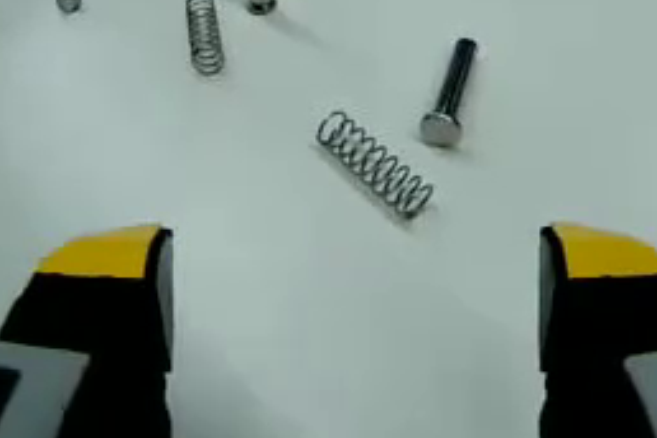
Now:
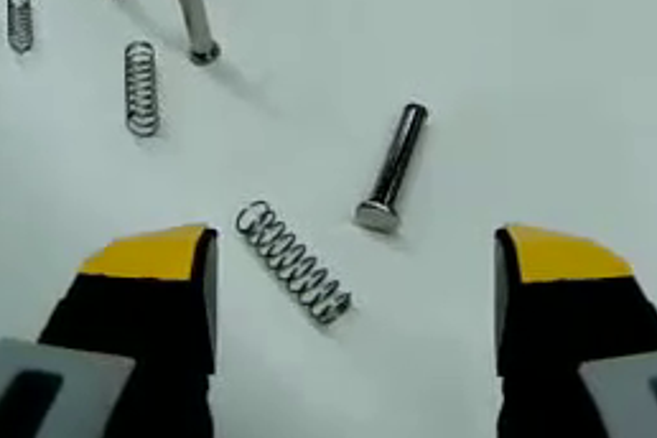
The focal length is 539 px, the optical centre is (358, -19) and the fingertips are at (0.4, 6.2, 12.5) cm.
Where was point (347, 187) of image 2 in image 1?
[409, 108]
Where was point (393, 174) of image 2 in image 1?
[452, 92]
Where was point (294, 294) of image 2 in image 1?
[375, 190]
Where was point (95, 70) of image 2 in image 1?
[148, 24]
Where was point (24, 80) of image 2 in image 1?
[73, 37]
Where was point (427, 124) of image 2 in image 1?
[478, 58]
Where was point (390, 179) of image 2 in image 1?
[450, 96]
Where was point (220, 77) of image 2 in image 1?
[277, 25]
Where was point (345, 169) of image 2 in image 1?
[405, 94]
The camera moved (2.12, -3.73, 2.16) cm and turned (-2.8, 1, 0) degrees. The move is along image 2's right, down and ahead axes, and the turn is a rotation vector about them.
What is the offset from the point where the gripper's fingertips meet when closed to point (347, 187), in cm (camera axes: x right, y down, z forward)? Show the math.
Same point in image 1: (409, 108)
Lens distortion: small
Without the rotation = (409, 108) rotated by (2.8, -1, 0) degrees = (399, 80)
Parallax in y = 80 - 187 = -107 px
Pixels from centre = 80 - (-19) = 99 px
Depth = (focal length * move down - pixels from centre * move ahead) / parallax = (539 * (-3.73) - 99 * 2.16) / (-107) = (-2010.47 - 213.84) / (-107) = -2224.31 / (-107) = 20.8 cm
Right of the camera: about -0.4 cm
Down from the camera: about 8.3 cm
Offset = (right, down, depth) - fingertips = (-0.4, 8.3, 20.8) - (0.4, 6.2, 12.5) = (-0.8, 2.1, 8.3) cm
Between the fingers? no
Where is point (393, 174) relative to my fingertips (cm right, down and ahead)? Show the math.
Same point in image 1: (452, 92)
Lens distortion: small
Without the rotation = (452, 92) rotated by (2.8, -1, 0) degrees = (442, 65)
Parallax in y = 65 - 174 = -109 px
Pixels from centre = 65 - (-19) = 84 px
Depth = (focal length * move down - pixels from centre * move ahead) / parallax = (539 * (-3.73) - 84 * 2.16) / (-109) = (-2010.47 - 181.44) / (-109) = -2191.91 / (-109) = 20.1 cm
Right of the camera: about 1.4 cm
Down from the camera: about 7.6 cm
Offset = (right, down, depth) - fingertips = (1.4, 7.6, 20.1) - (0.4, 6.2, 12.5) = (1.0, 1.4, 7.6) cm
Between the fingers? no
